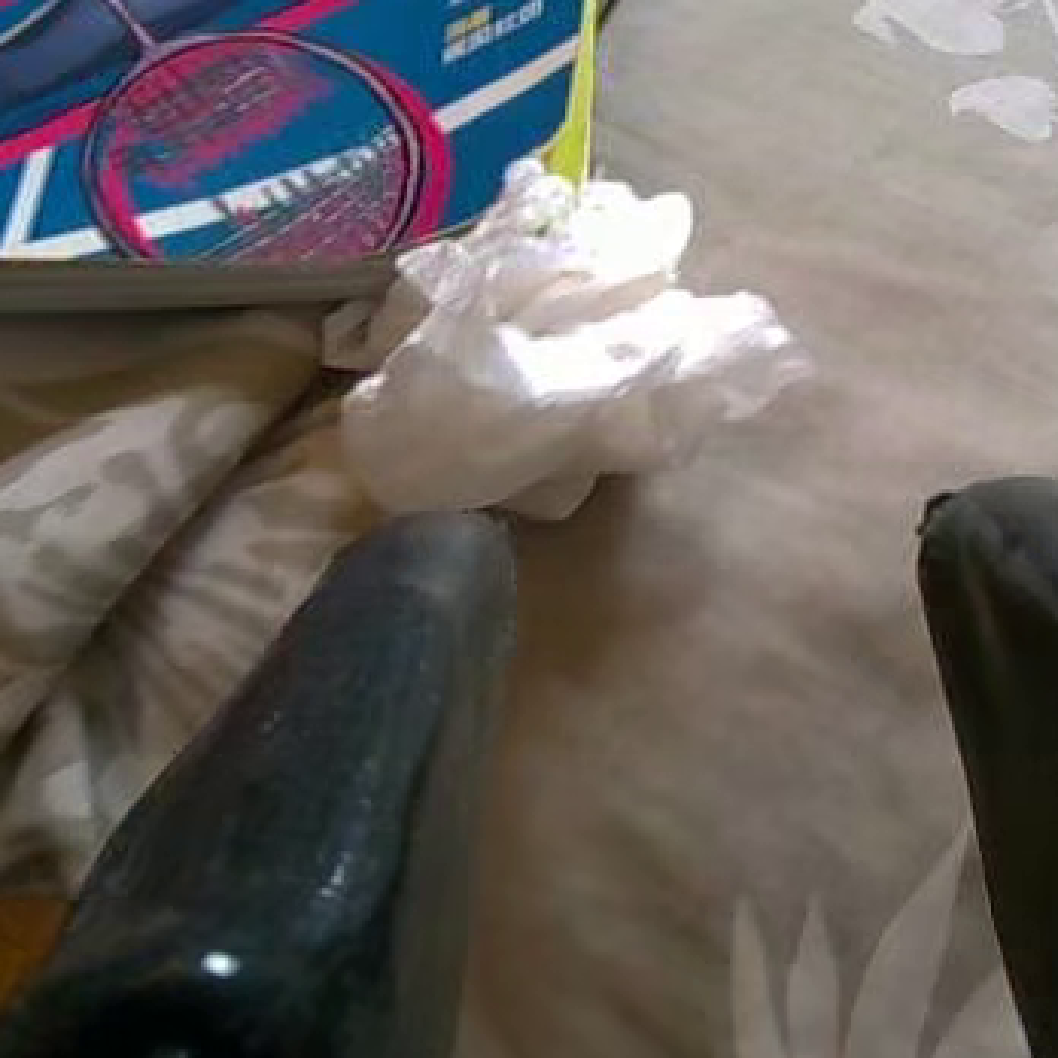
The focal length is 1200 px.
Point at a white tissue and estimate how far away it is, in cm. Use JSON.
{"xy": [536, 351], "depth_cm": 13.2}
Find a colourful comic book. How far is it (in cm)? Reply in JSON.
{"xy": [241, 38], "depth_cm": 15.6}
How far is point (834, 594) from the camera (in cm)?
14.3
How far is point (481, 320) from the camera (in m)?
0.132
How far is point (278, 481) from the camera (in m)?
0.150
